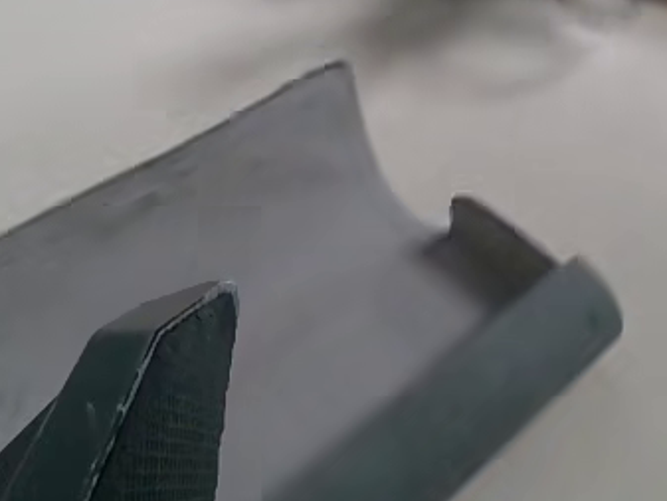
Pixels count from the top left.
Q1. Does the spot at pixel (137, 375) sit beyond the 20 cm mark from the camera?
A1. No

